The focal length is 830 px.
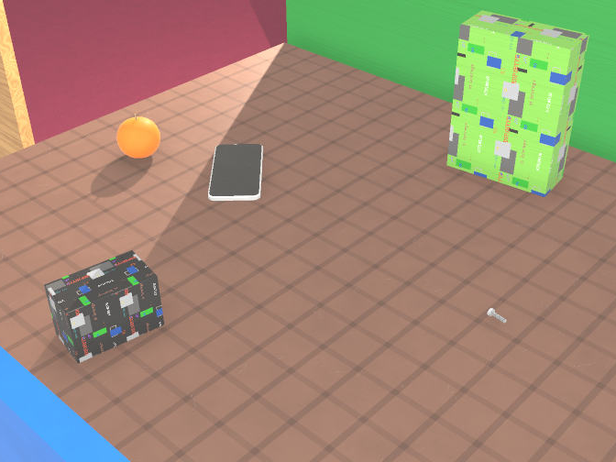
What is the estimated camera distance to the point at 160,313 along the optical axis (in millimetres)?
971

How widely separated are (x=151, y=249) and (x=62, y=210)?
171 millimetres

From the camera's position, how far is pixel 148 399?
88.6 centimetres

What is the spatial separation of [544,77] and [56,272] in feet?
2.258

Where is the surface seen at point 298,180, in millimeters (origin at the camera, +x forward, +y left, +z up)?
(1248, 14, 76)

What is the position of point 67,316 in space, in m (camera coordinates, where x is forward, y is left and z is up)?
(0.891, 0.256, -0.091)

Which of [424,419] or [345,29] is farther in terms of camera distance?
[345,29]

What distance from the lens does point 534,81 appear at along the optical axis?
44.19 inches

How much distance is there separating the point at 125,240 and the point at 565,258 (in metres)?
0.582

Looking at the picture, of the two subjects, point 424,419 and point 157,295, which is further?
point 157,295

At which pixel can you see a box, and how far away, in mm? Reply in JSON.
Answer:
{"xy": [514, 100], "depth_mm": 1154}

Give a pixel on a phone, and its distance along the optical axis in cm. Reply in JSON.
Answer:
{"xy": [236, 172], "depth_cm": 125.1}

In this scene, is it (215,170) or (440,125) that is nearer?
(215,170)

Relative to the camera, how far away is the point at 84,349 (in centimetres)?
92.7

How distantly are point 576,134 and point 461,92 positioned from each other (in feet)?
0.817

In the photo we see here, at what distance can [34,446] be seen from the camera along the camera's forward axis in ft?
1.350

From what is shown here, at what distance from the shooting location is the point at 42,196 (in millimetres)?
1218

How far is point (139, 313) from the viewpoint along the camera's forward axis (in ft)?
3.119

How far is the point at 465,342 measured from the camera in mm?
951
